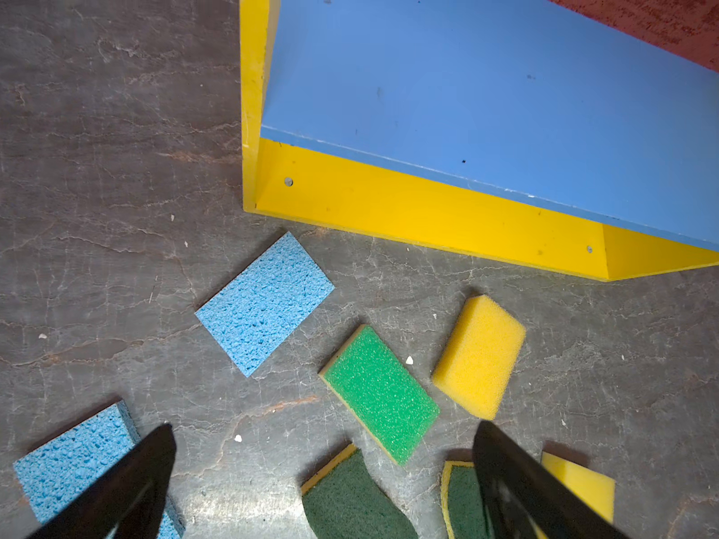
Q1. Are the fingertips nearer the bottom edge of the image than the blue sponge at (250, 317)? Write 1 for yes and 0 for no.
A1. 1

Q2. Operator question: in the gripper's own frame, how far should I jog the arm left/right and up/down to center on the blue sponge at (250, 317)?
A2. 7.0 cm left, 8.5 cm down

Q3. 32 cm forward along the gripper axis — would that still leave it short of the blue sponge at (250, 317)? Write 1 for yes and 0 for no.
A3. 0

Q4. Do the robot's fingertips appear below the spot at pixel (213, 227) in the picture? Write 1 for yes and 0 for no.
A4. 1

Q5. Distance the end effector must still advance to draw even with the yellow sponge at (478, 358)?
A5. 19.2 cm

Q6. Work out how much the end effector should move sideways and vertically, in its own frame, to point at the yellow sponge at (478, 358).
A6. 16.9 cm right, 14.5 cm down

